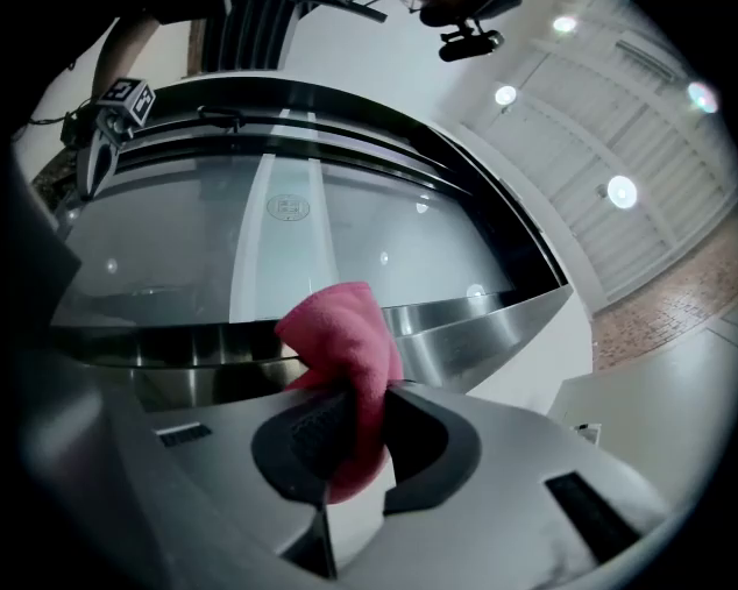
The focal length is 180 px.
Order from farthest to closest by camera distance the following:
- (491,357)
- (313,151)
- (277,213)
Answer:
1. (313,151)
2. (277,213)
3. (491,357)

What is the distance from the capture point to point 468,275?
65.7cm

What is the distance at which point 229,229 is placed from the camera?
0.360 metres

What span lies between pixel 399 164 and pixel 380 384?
3.187 ft

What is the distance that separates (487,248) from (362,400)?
41.93 inches

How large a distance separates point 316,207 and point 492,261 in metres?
0.896

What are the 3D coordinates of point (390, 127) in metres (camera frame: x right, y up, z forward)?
(0.201, 1.562, 1.248)

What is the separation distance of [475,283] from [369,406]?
722 mm

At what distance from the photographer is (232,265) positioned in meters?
0.330

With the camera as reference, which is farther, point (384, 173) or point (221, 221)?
point (384, 173)

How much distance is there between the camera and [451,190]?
92.6cm

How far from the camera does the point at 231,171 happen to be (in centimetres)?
44.0

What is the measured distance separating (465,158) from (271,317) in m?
1.526

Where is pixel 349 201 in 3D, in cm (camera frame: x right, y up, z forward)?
(-6.8, 33.0, 57.6)

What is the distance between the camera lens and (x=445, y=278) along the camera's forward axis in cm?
58.5

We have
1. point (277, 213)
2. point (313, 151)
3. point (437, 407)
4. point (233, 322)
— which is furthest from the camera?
point (313, 151)

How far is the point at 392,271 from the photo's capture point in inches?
19.76

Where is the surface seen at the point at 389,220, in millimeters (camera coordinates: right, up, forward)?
(75, 273, 610)

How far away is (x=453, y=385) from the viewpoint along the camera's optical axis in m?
0.153

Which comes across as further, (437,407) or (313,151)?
(313,151)

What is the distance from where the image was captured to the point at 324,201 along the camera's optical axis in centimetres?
52.9

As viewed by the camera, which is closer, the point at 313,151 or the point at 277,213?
the point at 277,213

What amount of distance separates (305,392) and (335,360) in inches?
0.99
